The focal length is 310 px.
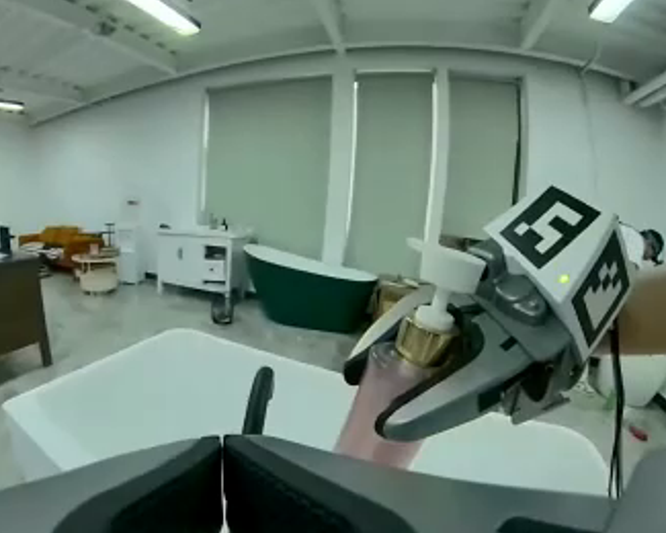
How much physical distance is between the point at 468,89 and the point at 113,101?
4.420 metres

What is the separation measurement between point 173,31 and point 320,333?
3.324m

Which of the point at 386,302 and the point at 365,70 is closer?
the point at 386,302

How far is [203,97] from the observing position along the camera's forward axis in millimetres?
3273

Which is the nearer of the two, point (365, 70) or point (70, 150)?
point (365, 70)

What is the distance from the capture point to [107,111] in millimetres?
3413

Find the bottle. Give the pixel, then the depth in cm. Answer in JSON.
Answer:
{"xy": [380, 402], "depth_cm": 19.9}

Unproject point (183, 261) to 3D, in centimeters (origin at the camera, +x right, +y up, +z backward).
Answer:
(-159.1, 7.4, -307.9)

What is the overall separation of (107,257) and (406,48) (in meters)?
3.962

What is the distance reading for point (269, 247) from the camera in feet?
11.613

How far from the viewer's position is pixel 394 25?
2.662 metres

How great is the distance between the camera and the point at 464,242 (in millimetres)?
3312

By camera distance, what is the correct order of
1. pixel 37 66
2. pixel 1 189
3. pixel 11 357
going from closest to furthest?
pixel 11 357
pixel 37 66
pixel 1 189

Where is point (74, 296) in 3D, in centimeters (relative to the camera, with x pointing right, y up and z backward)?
(-281.5, -30.5, -260.6)

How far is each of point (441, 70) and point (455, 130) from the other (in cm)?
59.8

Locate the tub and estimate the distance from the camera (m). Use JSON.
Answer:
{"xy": [128, 386], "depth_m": 0.794}

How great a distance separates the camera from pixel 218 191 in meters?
3.512

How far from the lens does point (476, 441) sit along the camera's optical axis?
0.812 meters

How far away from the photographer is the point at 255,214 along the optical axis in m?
3.501
